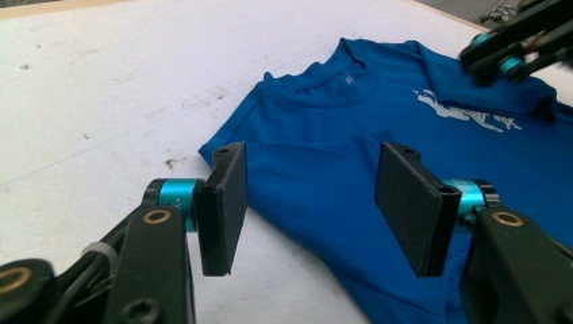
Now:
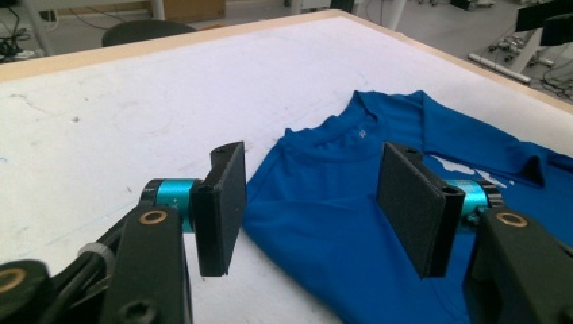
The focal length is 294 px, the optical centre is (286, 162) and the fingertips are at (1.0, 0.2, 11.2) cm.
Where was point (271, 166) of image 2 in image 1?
[248, 110]
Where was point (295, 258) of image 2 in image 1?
[273, 200]
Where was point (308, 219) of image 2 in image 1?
[289, 161]
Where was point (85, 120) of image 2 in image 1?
[36, 67]
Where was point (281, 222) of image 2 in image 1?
[259, 163]
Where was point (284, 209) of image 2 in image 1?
[263, 152]
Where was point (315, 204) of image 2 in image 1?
[297, 146]
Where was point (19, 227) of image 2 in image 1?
out of view
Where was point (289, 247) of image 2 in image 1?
[267, 189]
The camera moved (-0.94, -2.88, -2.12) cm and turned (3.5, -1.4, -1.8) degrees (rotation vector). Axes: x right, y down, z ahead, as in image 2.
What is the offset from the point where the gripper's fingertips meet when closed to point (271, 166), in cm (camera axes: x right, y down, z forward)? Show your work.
Match in image 1: (248, 110)
Lens distortion: small
Corrected for the turn = (248, 110) rotated by (-3.5, 1.4, 1.8) degrees = (257, 127)
Disparity in y = 127 - 166 = -39 px
Pixels from centre = 127 - 162 = -35 px
Depth = (focal length · move down - pixels from centre · move ahead) / disparity = (294 · (-2.88) - (-35) · (-2.12)) / (-39) = (-846.72 - 74.2) / (-39) = -920.92 / (-39) = 23.6 cm
Right of the camera = (x - centre x) · depth / focal length = (271 - 286) · 23.6 / 294 = -1.2 cm
Down from the camera = (y - centre y) · depth / focal length = (166 - 162) · 23.6 / 294 = 0.3 cm
From the fingertips = (right, down, depth) - fingertips = (-1.2, 0.3, 23.6) - (1.0, 0.2, 11.2) = (-2.2, 0.1, 12.4) cm
Between the fingers? no
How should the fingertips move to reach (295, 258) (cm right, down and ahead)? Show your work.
Match in image 1: (273, 200)
Lens distortion: small
Corrected for the turn = (273, 200) rotated by (-3.5, 1.4, 1.8) degrees = (279, 218)
Disparity in y = 218 - 258 = -40 px
Pixels from centre = 218 - 162 = 56 px
Depth = (focal length · move down - pixels from centre · move ahead) / disparity = (294 · (-2.88) - 56 · (-2.12)) / (-40) = (-846.72 - (-118.72)) / (-40) = -728 / (-40) = 18.2 cm
Right of the camera = (x - centre x) · depth / focal length = (295 - 286) · 18.2 / 294 = 0.6 cm
Down from the camera = (y - centre y) · depth / focal length = (258 - 162) · 18.2 / 294 = 5.9 cm
From the fingertips = (right, down, depth) - fingertips = (0.6, 5.9, 18.2) - (1.0, 0.2, 11.2) = (-0.4, 5.7, 7.0) cm
Between the fingers? no
